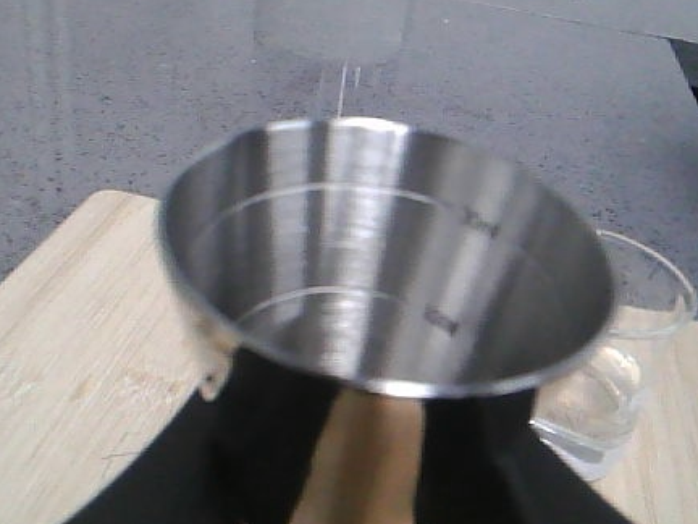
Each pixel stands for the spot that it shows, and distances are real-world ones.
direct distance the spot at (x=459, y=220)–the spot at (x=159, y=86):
16.0 in
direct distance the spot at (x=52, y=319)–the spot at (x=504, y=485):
8.5 in
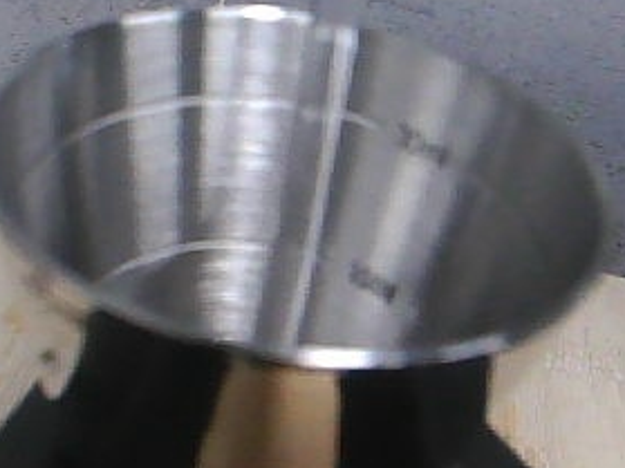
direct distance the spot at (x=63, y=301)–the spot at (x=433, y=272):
1.6 in
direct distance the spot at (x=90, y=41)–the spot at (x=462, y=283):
1.5 in
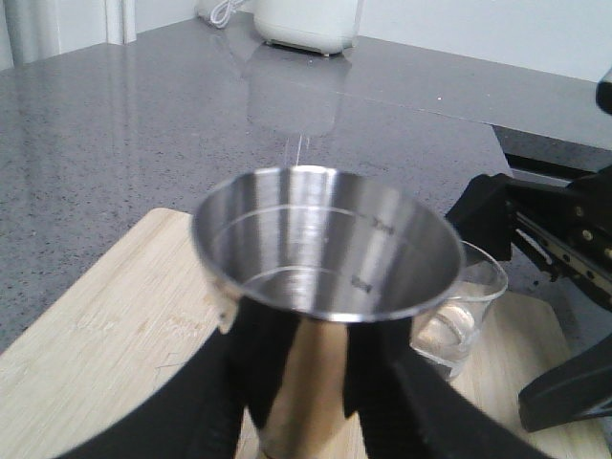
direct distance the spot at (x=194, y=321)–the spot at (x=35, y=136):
11.9 in
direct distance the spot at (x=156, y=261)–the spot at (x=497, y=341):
8.1 in
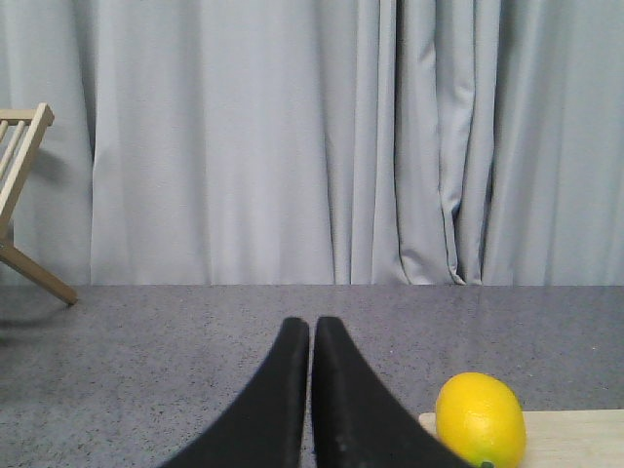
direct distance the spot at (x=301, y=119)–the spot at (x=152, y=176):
9.3 in
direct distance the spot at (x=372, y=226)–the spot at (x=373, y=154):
4.4 in
